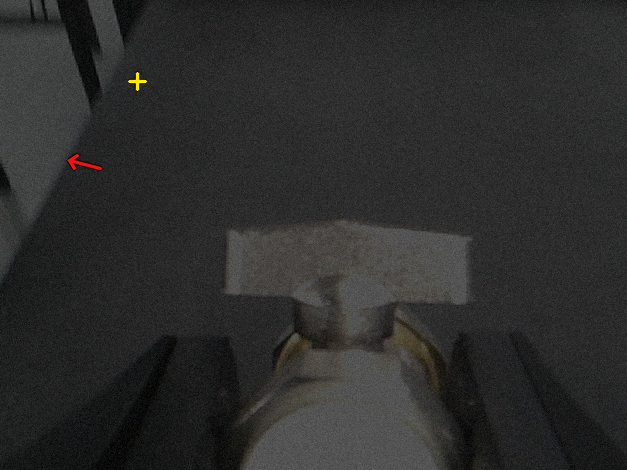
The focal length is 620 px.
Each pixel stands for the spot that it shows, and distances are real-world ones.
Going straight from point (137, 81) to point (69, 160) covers 14.8 cm.
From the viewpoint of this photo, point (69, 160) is 59.0 cm away.
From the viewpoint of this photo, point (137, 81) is 69.2 cm away.
